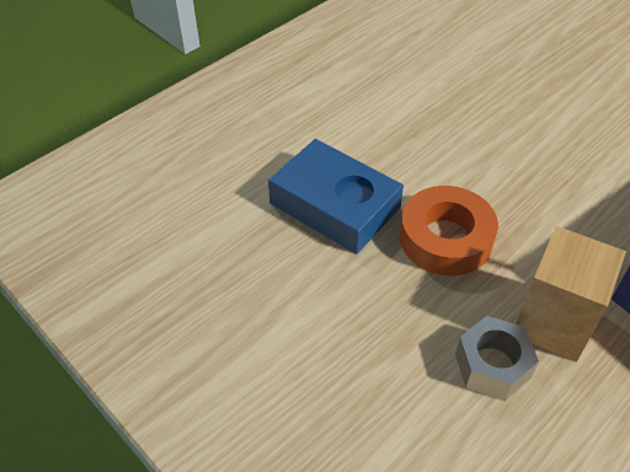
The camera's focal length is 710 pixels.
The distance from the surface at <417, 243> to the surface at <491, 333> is 7.4 cm.
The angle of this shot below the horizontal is 51 degrees.
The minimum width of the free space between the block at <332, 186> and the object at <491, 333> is 9.3 cm.
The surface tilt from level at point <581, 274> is 0 degrees.
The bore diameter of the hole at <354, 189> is 2.6 cm.
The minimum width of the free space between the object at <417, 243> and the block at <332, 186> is 0.8 cm.
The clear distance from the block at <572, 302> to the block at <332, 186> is 10.2 cm.
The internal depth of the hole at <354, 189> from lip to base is 0.6 cm.
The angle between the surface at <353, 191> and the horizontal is 0 degrees.
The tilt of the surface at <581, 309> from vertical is 0 degrees.
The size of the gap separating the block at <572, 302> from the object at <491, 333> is 0.5 cm.
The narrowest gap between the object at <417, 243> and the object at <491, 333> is 4.5 cm.
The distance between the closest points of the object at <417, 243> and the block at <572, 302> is 3.2 cm.
